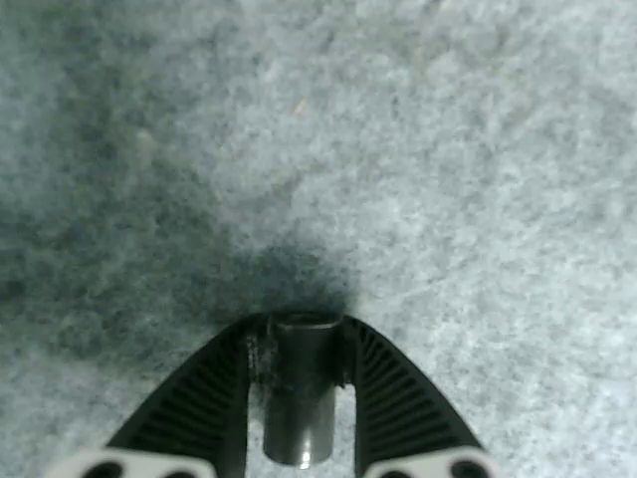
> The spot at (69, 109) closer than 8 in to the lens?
Yes.
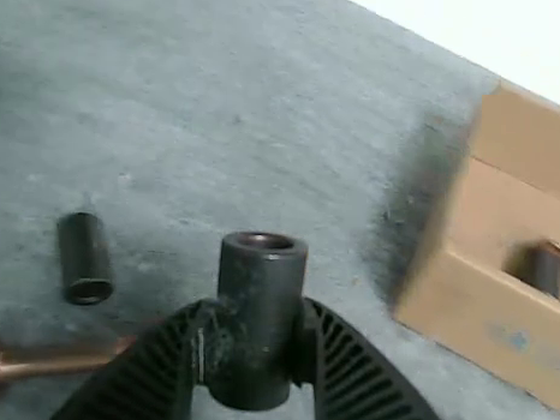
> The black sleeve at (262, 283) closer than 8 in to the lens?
Yes.
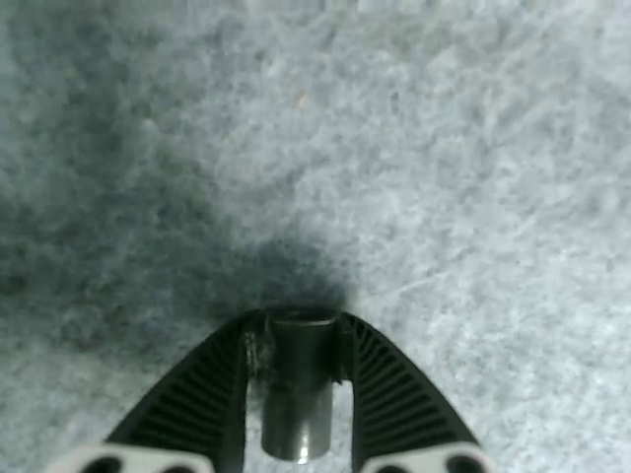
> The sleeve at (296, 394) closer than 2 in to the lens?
No.
